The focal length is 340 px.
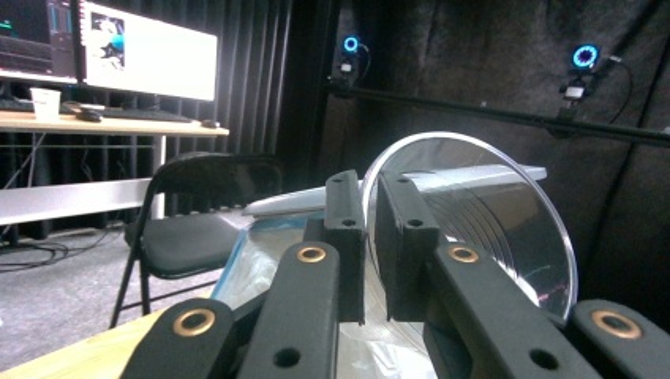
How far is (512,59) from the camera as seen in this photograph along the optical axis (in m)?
1.23

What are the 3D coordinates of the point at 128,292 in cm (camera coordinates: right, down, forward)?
(-82.6, 42.1, 137.2)

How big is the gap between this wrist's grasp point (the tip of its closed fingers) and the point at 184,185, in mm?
895

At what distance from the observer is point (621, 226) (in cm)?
110.1

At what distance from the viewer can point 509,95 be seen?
1247 mm

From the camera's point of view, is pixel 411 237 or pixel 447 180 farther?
pixel 447 180

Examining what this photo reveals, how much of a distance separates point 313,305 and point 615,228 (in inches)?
55.43

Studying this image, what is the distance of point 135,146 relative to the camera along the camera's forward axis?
1.76m

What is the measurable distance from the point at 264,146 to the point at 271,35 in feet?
2.41

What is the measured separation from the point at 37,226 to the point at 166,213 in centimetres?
60.7

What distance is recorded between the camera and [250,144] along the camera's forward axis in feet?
7.75

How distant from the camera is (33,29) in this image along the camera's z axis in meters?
1.38

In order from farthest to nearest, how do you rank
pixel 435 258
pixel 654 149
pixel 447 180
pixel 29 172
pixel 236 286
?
pixel 29 172, pixel 654 149, pixel 236 286, pixel 447 180, pixel 435 258

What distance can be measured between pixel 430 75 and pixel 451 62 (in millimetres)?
90

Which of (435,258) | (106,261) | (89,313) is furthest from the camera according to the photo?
(106,261)

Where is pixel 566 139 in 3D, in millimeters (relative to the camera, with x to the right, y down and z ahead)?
(797, -168, 1160)

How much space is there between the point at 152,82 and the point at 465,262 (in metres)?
1.88

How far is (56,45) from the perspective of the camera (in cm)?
143.1

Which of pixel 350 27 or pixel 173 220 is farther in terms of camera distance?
pixel 350 27

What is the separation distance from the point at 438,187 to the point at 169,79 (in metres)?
1.82

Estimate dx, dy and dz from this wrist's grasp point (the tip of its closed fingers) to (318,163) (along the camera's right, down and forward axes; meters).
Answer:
(-0.082, -0.128, 1.521)

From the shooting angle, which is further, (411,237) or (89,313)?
(89,313)

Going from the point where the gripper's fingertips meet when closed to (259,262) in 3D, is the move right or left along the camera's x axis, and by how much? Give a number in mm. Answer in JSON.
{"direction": "left", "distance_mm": 58}

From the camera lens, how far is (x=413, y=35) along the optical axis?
55.71 inches

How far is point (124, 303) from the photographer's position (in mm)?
1293

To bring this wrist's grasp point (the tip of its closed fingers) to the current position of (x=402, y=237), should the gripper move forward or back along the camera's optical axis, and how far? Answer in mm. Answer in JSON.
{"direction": "back", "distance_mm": 35}

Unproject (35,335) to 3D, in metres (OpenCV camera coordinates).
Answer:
(-1.012, 0.499, 1.156)
